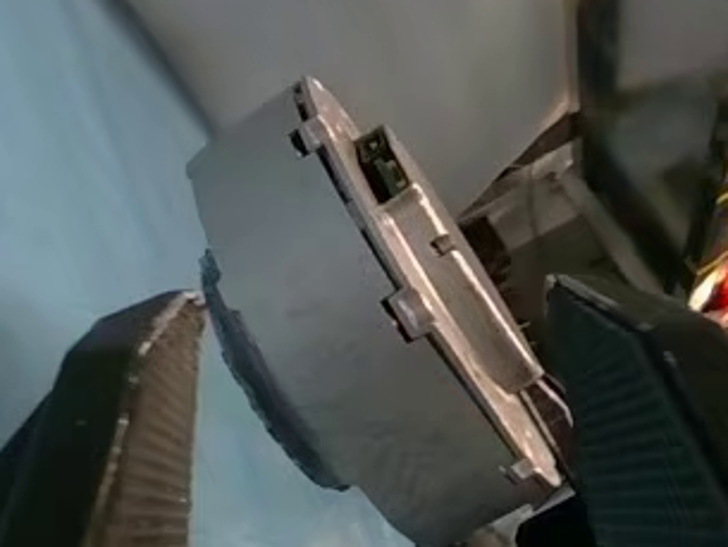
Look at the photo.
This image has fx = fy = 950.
- Is it the surface at (161, 423) or the surface at (301, 419) that's farther from the camera?
= surface at (301, 419)
- distance from camera to the surface at (325, 149) (inches)? Leave out the unit.
= 5.1
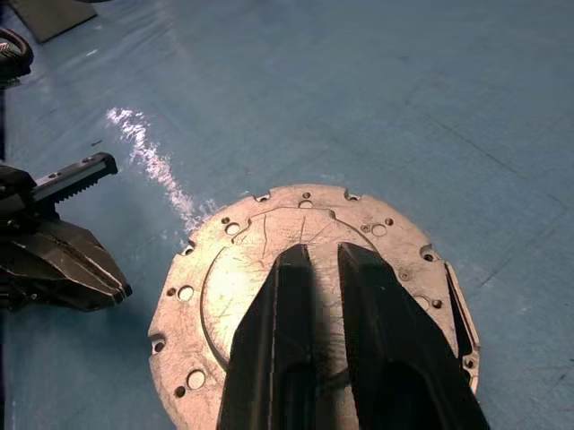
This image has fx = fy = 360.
- Is it the surface at (361, 159) or the surface at (34, 189) that's farther from the camera?
= surface at (361, 159)
- distance from camera to the surface at (187, 283) (inches)? Leave out the unit.
= 4.4
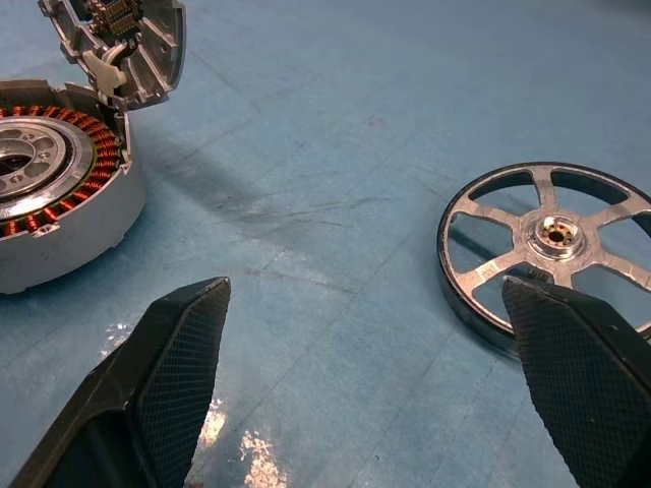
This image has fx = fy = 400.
- Is it the surface at (128, 125) or the surface at (265, 197) that's farther from the camera?
= surface at (265, 197)
- distance from camera to the surface at (159, 426) (inches)? Leave out the unit.
= 2.5
